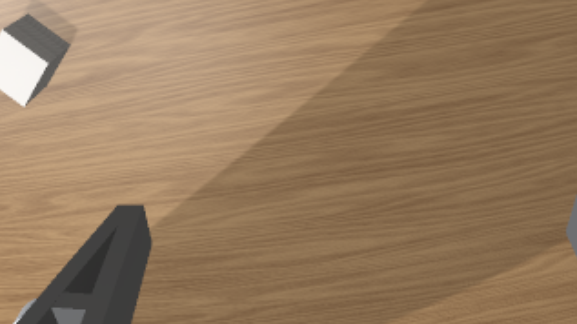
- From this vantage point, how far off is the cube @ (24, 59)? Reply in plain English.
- The scene depth at the cube @ (24, 59) is 26.4 centimetres.
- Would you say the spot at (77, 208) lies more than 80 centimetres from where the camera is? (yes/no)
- no
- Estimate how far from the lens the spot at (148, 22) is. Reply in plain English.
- The spot at (148, 22) appears at a camera distance of 28.2 centimetres.
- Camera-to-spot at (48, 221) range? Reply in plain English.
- The spot at (48, 221) sits 34.3 centimetres from the camera.
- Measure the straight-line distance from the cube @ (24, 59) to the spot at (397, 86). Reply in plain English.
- A string stretched from the cube @ (24, 59) to the spot at (397, 86) would measure 18.1 centimetres.
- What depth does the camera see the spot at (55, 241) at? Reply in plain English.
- The spot at (55, 241) is at a depth of 35.0 centimetres.
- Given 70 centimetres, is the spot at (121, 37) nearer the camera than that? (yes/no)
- yes
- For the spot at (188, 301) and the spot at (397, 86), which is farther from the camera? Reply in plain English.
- In terms of distance to the camera, between the spot at (188, 301) and the spot at (397, 86) the larger belongs to the spot at (188, 301).
